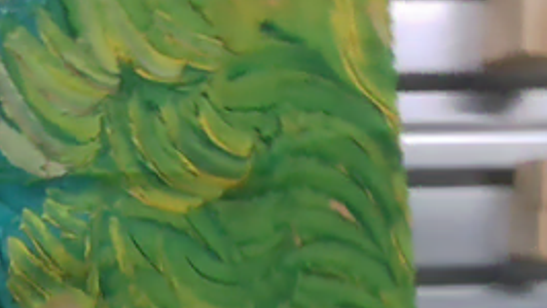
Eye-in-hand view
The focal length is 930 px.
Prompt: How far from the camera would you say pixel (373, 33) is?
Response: about 0.396 m

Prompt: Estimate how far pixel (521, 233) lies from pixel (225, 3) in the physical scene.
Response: about 0.153 m

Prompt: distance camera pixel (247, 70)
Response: about 0.379 m

